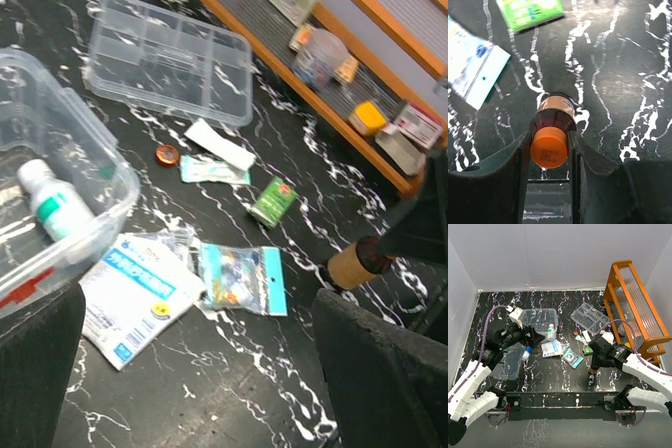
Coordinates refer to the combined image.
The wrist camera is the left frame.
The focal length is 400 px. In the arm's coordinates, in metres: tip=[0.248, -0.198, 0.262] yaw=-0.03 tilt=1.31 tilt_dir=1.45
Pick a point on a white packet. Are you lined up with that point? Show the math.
White packet: pixel (137, 291)
Spot straight below the gripper: (108, 374)
Error right in the image ≈ 0.016 m
Error up in the image ≈ 0.073 m
Image right, in the arm's axes = (cos(yaw), sin(yaw)) = (cos(-0.03), sin(-0.03)) = (1.000, -0.030)
Image up, in the arm's axes = (-sin(yaw), cos(yaw)) = (0.030, 1.000)
Move = error right · image right + error up · image up = 0.016 · (1.000, -0.030) + 0.073 · (0.030, 1.000) = (0.018, 0.073) m
New position = tip + move = (0.248, -0.198) + (0.018, 0.073) = (0.266, -0.125) m
Distance to move = √(0.018² + 0.073²) = 0.075 m
Lined up (within 0.02 m)? 0.075 ≥ 0.02, so no
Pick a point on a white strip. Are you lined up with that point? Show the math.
White strip: pixel (218, 142)
Spot straight below the gripper: (108, 374)
Error right in the image ≈ 0.102 m
Error up in the image ≈ 0.273 m
Image right, in the arm's axes = (cos(yaw), sin(yaw)) = (cos(-0.03), sin(-0.03)) = (1.000, -0.030)
Image up, in the arm's axes = (-sin(yaw), cos(yaw)) = (0.030, 1.000)
Move = error right · image right + error up · image up = 0.102 · (1.000, -0.030) + 0.273 · (0.030, 1.000) = (0.110, 0.270) m
New position = tip + move = (0.248, -0.198) + (0.110, 0.270) = (0.358, 0.072) m
Distance to move = √(0.110² + 0.270²) = 0.292 m
Lined up (within 0.02 m)? 0.292 ≥ 0.02, so no
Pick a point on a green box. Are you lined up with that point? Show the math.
Green box: pixel (272, 201)
Spot straight below the gripper: (108, 374)
Error right in the image ≈ 0.164 m
Error up in the image ≈ 0.198 m
Image right, in the arm's axes = (cos(yaw), sin(yaw)) = (cos(-0.03), sin(-0.03)) = (1.000, -0.030)
Image up, in the arm's axes = (-sin(yaw), cos(yaw)) = (0.030, 1.000)
Move = error right · image right + error up · image up = 0.164 · (1.000, -0.030) + 0.198 · (0.030, 1.000) = (0.170, 0.193) m
New position = tip + move = (0.248, -0.198) + (0.170, 0.193) = (0.418, -0.005) m
Distance to move = √(0.170² + 0.193²) = 0.257 m
Lined up (within 0.02 m)? 0.257 ≥ 0.02, so no
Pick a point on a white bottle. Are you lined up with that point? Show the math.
White bottle: pixel (55, 201)
Spot straight below the gripper: (108, 374)
Error right in the image ≈ -0.067 m
Error up in the image ≈ 0.140 m
Image right, in the arm's axes = (cos(yaw), sin(yaw)) = (cos(-0.03), sin(-0.03)) = (1.000, -0.030)
Image up, in the arm's axes = (-sin(yaw), cos(yaw)) = (0.030, 1.000)
Move = error right · image right + error up · image up = -0.067 · (1.000, -0.030) + 0.140 · (0.030, 1.000) = (-0.063, 0.142) m
New position = tip + move = (0.248, -0.198) + (-0.063, 0.142) = (0.185, -0.056) m
Distance to move = √((-0.063)² + 0.142²) = 0.155 m
Lined up (within 0.02 m)? 0.155 ≥ 0.02, so no
